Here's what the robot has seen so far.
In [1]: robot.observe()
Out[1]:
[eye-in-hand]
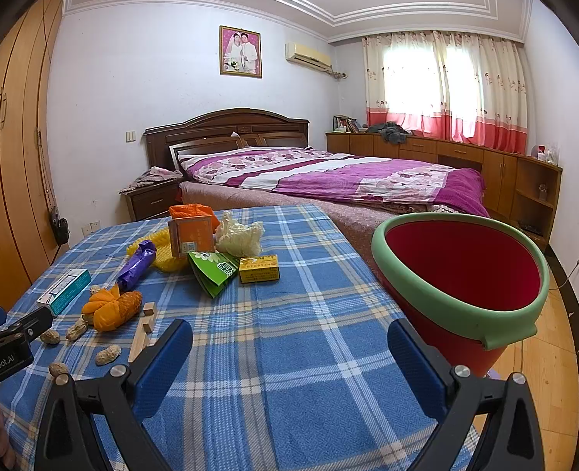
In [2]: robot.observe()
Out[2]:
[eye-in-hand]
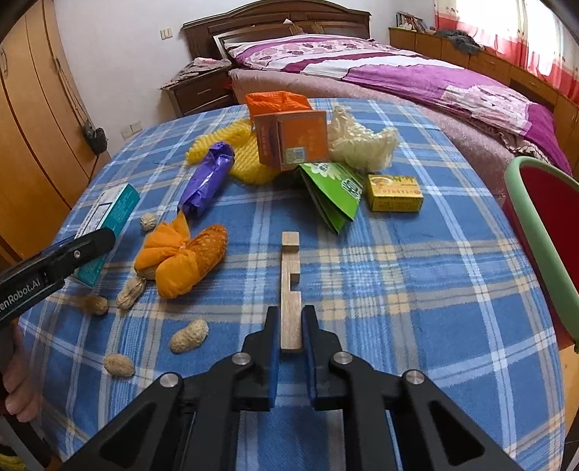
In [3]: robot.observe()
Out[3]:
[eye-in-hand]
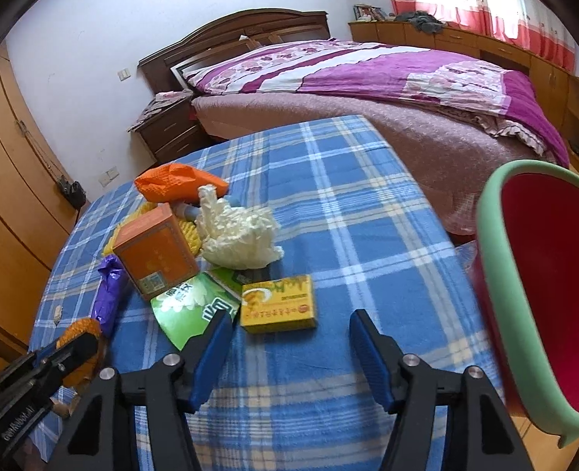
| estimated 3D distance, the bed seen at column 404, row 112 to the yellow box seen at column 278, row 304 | 61.8 cm |
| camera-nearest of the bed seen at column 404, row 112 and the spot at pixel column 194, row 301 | The spot at pixel column 194, row 301 |
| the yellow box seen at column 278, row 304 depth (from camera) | 12.4 cm |
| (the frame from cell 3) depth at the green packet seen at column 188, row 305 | 12.6 cm |
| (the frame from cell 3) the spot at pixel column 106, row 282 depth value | 15.7 cm |
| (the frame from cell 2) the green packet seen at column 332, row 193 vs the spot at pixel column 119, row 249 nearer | The green packet seen at column 332, row 193 |
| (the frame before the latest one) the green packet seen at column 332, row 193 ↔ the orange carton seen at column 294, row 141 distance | 4.9 cm |
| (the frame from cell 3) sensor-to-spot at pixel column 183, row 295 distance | 12.9 cm |
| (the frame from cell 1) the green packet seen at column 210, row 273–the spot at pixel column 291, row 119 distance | 298.5 cm |
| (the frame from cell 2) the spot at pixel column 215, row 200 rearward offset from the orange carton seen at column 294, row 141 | 4.3 cm |
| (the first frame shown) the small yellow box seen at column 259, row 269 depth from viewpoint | 23.8 cm |
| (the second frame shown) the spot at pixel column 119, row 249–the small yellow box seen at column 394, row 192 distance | 24.5 cm |
